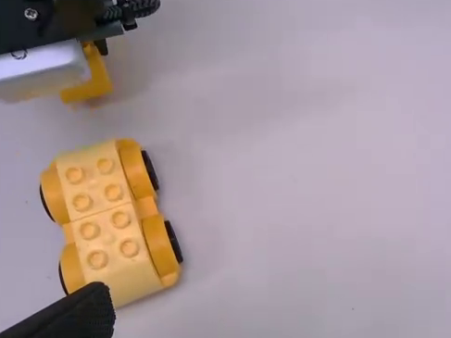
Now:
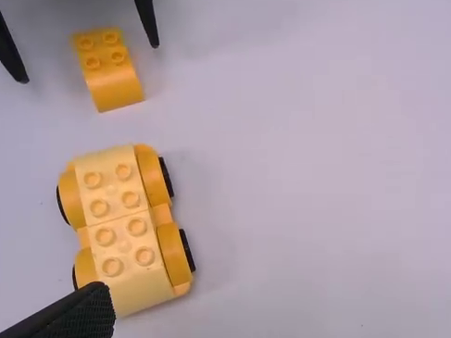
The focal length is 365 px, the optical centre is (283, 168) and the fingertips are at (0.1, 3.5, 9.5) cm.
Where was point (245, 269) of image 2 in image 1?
[233, 257]
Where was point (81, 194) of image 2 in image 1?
[63, 189]
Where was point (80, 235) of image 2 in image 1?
[65, 231]
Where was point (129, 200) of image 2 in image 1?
[111, 193]
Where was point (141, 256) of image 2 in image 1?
[125, 248]
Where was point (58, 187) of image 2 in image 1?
[41, 184]
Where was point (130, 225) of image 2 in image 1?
[113, 218]
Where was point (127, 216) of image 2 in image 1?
[110, 209]
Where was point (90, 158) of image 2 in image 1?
[72, 154]
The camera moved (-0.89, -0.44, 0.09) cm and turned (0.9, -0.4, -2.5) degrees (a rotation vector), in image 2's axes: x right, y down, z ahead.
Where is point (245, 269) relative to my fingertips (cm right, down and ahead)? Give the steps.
Match in image 1: (233, 257)
Lens distortion: small
With the camera's turn undone = (233, 257) rotated by (-0.9, 0.4, 2.5) degrees = (231, 261)
Parallax in x = 231 - 245 = -14 px
Pixels from centre = 231 - 283 = -52 px
Depth = (focal length * move right - pixels from centre * move ahead) / parallax = (365 * (-0.89) - (-52) * 0.09) / (-14) = (-324.85 - (-4.68)) / (-14) = -320.17 / (-14) = 22.9 cm
Right of the camera = (x - centre x) * depth / focal length = (245 - 283) * 22.9 / 365 = -2.4 cm
Down from the camera = (y - centre y) * depth / focal length = (269 - 168) * 22.9 / 365 = 6.3 cm
Offset = (right, down, depth) - fingertips = (-2.4, 6.3, 22.9) - (0.1, 3.5, 9.5) = (-2.5, 2.8, 13.4) cm
Would the fingertips close on that exact spot? no
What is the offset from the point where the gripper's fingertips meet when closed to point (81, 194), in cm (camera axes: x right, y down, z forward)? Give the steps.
Match in image 1: (63, 189)
Lens distortion: small
With the camera's turn undone = (63, 189) rotated by (-0.9, 0.4, 2.5) degrees = (65, 185)
Parallax in x = 65 - 81 = -16 px
Pixels from centre = 65 - 283 = -218 px
Depth = (focal length * move right - pixels from centre * move ahead) / parallax = (365 * (-0.89) - (-218) * 0.09) / (-16) = (-324.85 - (-19.62)) / (-16) = -305.23 / (-16) = 19.1 cm
Right of the camera = (x - centre x) * depth / focal length = (81 - 283) * 19.1 / 365 = -10.6 cm
Down from the camera = (y - centre y) * depth / focal length = (194 - 168) * 19.1 / 365 = 1.4 cm
Offset = (right, down, depth) - fingertips = (-10.6, 1.4, 19.1) - (0.1, 3.5, 9.5) = (-10.7, -2.1, 9.6) cm
Would the fingertips close on that exact spot? no
